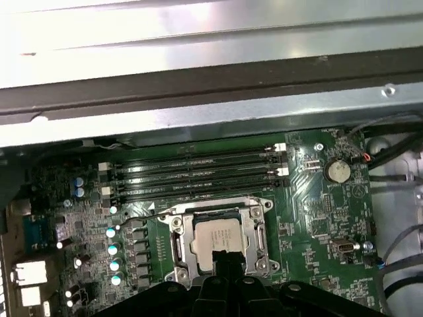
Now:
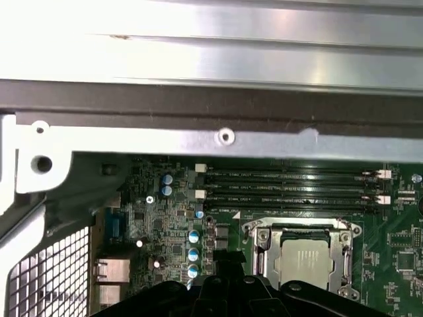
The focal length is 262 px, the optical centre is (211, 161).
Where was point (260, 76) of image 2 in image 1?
hidden
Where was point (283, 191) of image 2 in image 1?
[191, 177]
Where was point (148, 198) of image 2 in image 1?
[65, 202]
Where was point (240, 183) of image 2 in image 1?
[150, 176]
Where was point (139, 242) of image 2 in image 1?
[59, 244]
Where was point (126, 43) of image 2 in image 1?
[32, 58]
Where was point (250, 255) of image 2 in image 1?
[170, 242]
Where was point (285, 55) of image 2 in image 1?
[185, 49]
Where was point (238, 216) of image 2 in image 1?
[152, 207]
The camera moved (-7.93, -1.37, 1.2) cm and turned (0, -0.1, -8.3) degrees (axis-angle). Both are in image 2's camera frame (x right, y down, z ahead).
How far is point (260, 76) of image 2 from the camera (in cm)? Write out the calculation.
Same point in image 1: hidden, so can't triangulate
Depth ≈ 24.7 cm
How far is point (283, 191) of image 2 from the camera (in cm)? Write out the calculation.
Same point in image 1: (191, 177)
Lens distortion: small
With the camera's turn undone = (191, 177) rotated by (0, 0.1, 8.3) degrees = (189, 174)
Shift in x = 189 − 283 = -94 px
Pixels from centre = 189 − 211 = -22 px
Depth = (focal length × move right − pixels from centre × move ahead) ÷ shift = (262 × (-7.93) − (-22) × 1.2) ÷ (-94) = (-2077.66 − (-26.4)) ÷ (-94) = -2051.26 ÷ (-94) = 21.8 cm
